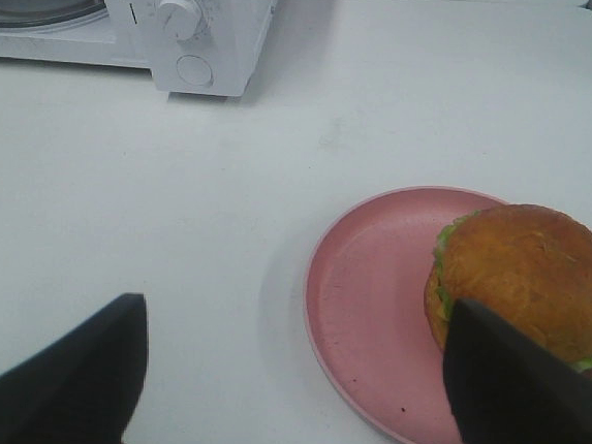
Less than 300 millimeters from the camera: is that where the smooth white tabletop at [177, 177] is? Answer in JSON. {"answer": false}
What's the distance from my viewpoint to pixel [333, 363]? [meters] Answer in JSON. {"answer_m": 0.354}
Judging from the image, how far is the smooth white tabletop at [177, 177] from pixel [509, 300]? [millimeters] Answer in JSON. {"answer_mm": 308}
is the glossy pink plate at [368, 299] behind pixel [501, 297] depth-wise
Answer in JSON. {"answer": true}
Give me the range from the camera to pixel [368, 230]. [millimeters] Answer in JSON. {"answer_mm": 417}
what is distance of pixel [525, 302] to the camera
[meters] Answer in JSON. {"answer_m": 0.261}
